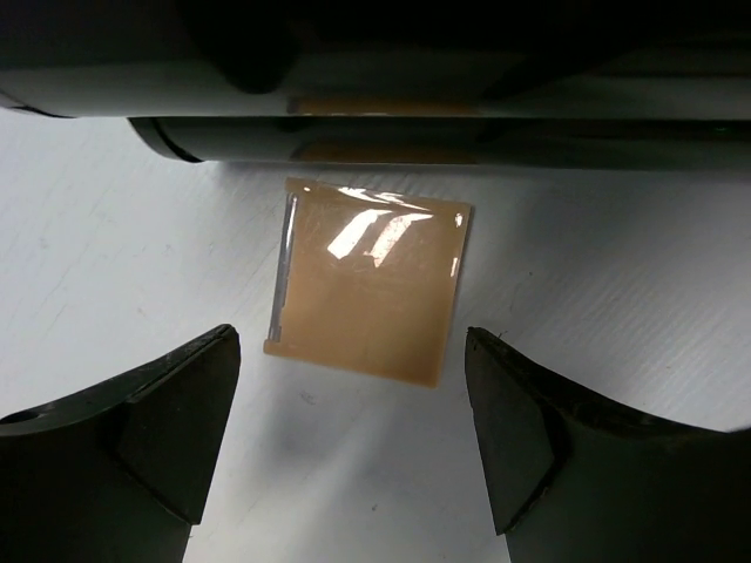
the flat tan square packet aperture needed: 6.9 centimetres
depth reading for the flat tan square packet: 17.0 centimetres
